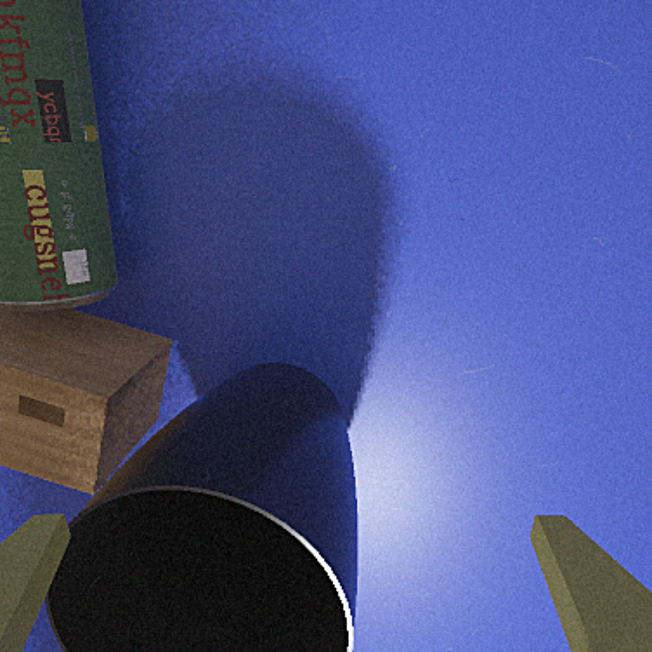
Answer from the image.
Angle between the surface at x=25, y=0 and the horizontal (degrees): 45 degrees
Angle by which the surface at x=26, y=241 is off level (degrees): 17 degrees
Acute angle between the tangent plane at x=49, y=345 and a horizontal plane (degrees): 90 degrees
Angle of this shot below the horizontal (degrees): 71 degrees
